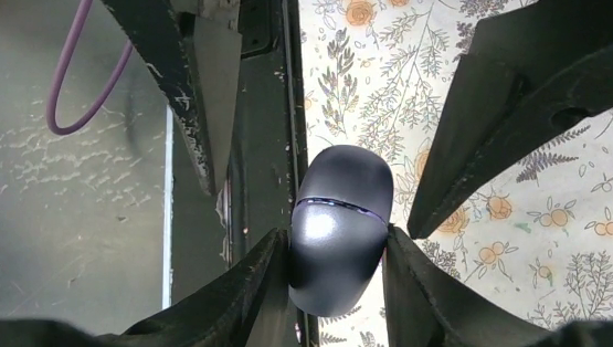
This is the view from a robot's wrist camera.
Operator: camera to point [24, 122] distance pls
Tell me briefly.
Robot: From where the picture was taken, point [24, 122] is about 22.1 in away.
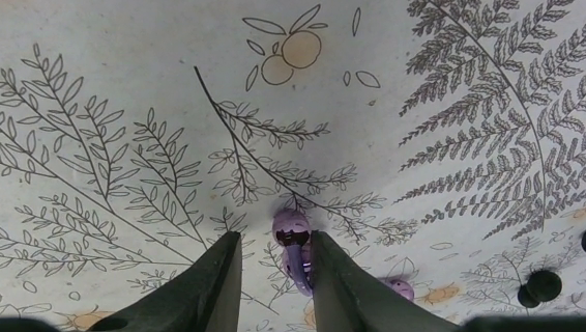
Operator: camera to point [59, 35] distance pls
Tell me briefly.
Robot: From where the picture was taken, point [59, 35] is about 3.5 in away.
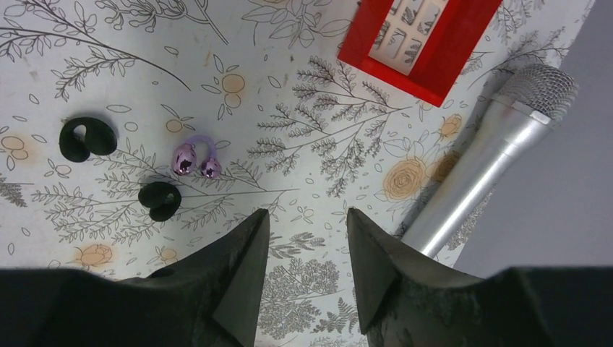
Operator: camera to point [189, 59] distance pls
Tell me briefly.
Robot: From where the picture was taken, point [189, 59] is about 6.6 in away.
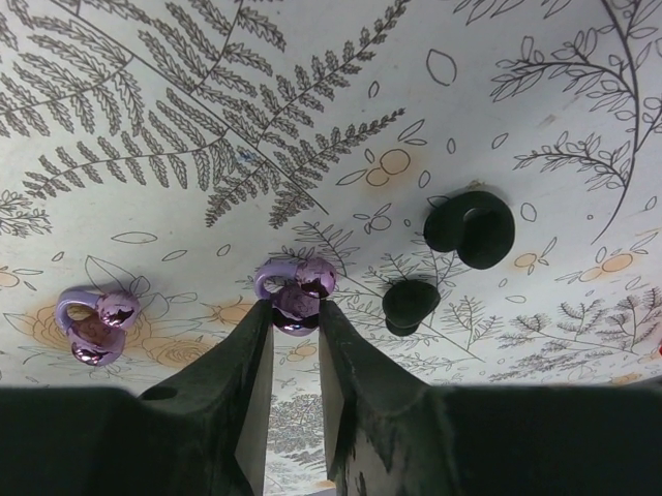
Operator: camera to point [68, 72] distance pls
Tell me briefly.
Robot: From where the picture was taken, point [68, 72] is about 3.4 in away.
